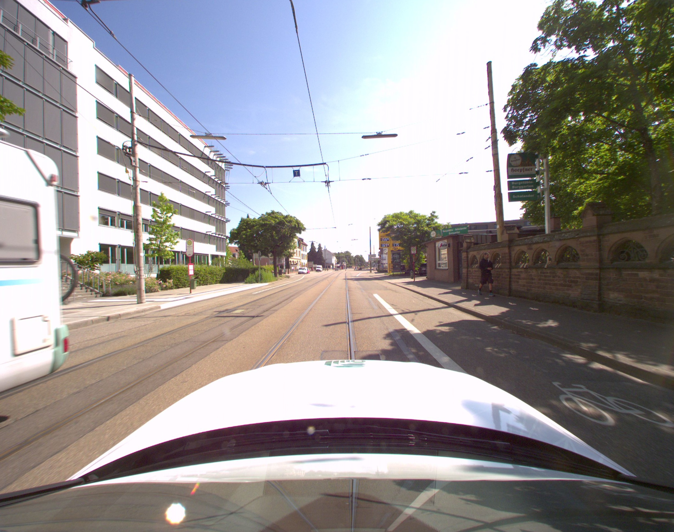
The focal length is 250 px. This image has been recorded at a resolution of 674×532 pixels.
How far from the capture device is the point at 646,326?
5.14 m

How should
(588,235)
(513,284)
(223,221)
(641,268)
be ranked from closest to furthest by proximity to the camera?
(641,268)
(588,235)
(513,284)
(223,221)

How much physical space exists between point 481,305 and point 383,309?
343cm

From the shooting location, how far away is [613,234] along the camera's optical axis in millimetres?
6244

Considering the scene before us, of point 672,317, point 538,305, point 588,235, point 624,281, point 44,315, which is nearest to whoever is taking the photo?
point 44,315

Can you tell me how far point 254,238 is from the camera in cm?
3511

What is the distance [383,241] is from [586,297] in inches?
1484

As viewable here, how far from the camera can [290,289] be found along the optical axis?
19.2 meters

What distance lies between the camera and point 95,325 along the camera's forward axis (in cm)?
331

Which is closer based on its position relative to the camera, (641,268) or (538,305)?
(641,268)

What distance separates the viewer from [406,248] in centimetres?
3191

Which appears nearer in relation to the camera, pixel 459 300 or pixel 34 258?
pixel 34 258

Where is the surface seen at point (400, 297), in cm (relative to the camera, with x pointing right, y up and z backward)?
(294, -161, -1253)

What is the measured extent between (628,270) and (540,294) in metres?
2.79

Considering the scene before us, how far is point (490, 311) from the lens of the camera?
782 centimetres

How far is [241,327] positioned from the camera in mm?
6731

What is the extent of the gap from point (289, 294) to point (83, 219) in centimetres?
1255

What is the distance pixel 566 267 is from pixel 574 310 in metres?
1.29

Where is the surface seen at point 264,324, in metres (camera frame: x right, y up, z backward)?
(-2.18, -1.66, -7.08)

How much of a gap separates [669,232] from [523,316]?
3.19 m

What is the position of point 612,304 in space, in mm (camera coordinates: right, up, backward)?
(6702, -966, -6245)

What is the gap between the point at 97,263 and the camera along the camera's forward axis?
133 inches

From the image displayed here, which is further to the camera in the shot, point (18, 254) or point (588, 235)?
point (588, 235)
